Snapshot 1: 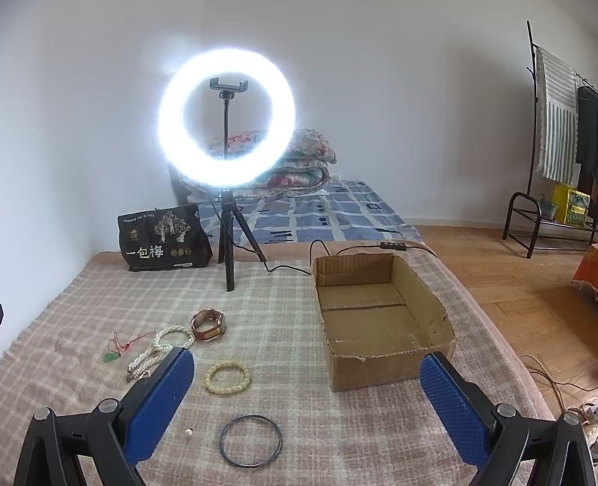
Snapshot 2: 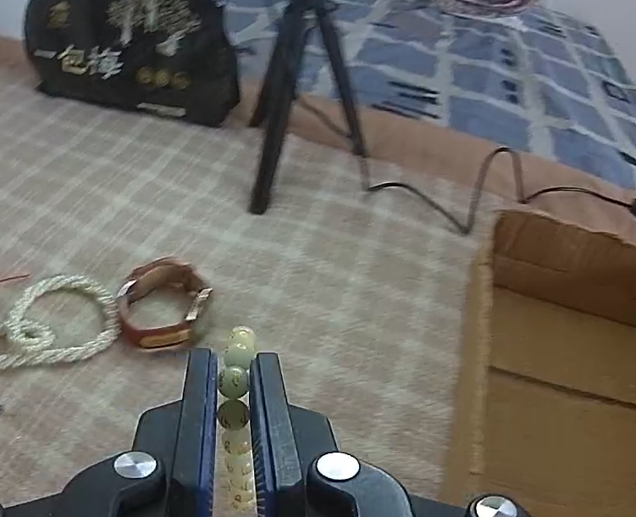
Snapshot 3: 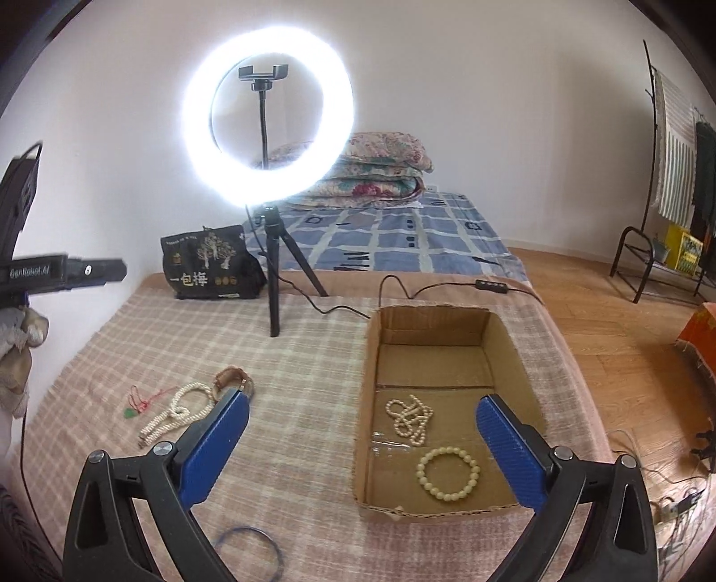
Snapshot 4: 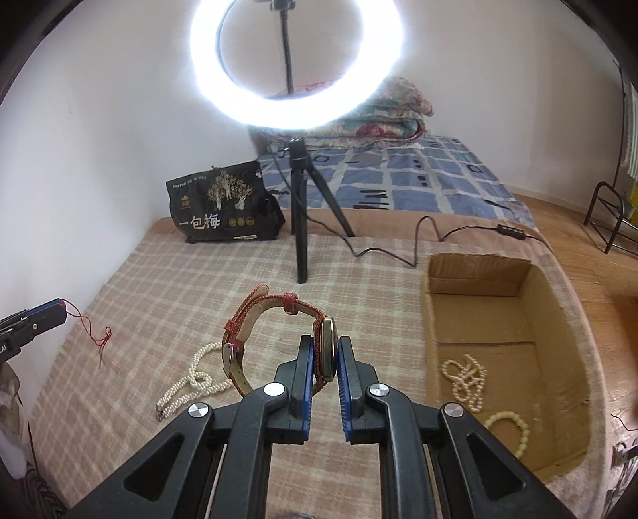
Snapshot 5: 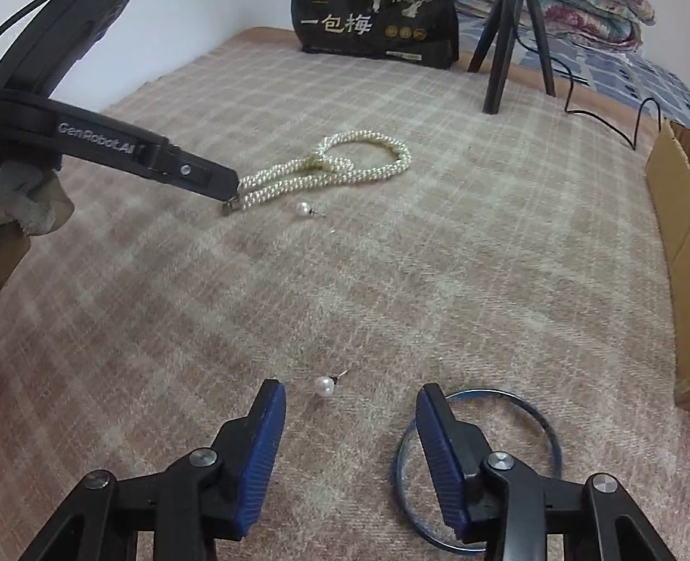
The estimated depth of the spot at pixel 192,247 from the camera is 21.1 cm.
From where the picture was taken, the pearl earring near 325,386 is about 14.8 cm away.
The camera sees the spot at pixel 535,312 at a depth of 16.7 cm.
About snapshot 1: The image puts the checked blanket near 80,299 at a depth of 48.7 cm.
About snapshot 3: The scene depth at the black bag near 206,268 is 49.7 cm.
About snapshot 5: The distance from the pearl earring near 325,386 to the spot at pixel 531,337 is 9.9 cm.
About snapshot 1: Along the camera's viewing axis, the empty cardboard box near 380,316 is 42.4 cm out.
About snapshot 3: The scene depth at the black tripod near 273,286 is 42.5 cm.
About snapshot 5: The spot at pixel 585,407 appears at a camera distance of 13.2 cm.
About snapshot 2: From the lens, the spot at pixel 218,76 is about 45.5 cm away.
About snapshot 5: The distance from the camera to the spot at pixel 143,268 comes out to 20.3 cm.
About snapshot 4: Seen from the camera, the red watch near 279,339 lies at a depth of 28.6 cm.
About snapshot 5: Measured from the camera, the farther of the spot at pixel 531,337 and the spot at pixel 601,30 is the spot at pixel 601,30.
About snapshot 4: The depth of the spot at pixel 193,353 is 28.1 cm.
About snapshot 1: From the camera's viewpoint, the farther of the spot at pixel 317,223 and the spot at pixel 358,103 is the spot at pixel 358,103.
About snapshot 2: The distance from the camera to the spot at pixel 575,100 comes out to 74.7 cm.
